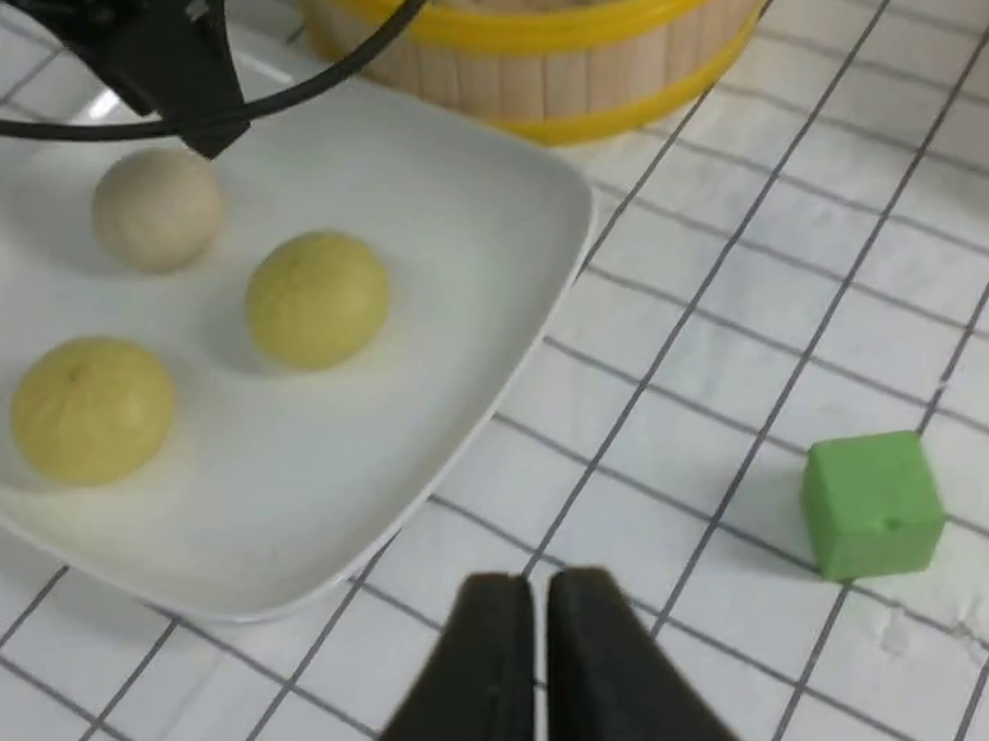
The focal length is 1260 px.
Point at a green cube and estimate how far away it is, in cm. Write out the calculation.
Position in the image: (872, 505)
Edges: (864, 435), (882, 574)
Size in pixels = √((882 - 864)² + (574 - 435)²) = 140 px
Physical size ≈ 4.6 cm
Depth = focal length × physical size / size in pixels = 1260 × 4.6 / 140 = 41.4 cm
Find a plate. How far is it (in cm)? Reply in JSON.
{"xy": [291, 473], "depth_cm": 45.3}
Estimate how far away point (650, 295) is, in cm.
49.9
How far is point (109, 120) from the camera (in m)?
0.56
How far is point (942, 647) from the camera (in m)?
0.40
